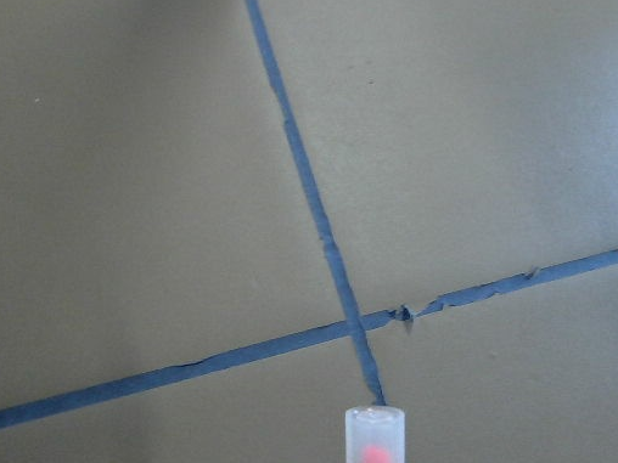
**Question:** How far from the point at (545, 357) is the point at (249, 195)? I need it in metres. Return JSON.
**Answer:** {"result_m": 0.224}

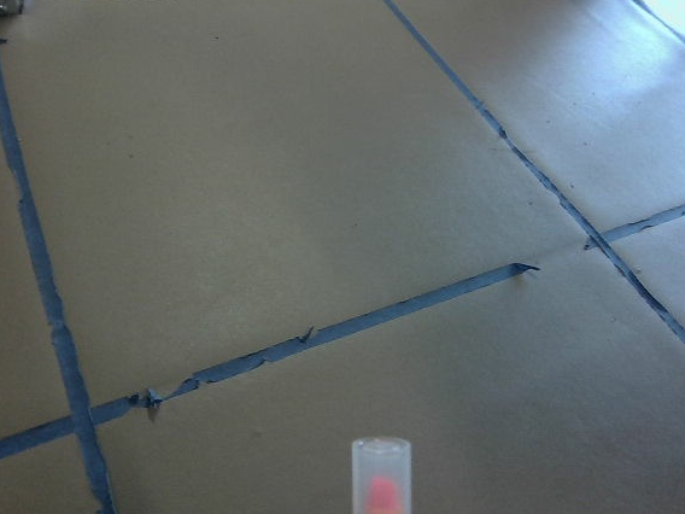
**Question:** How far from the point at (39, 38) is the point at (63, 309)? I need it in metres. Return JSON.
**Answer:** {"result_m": 0.276}

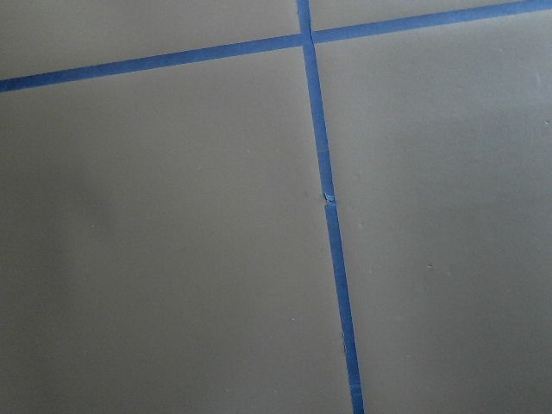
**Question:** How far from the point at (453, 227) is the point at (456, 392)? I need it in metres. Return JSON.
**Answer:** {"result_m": 0.148}

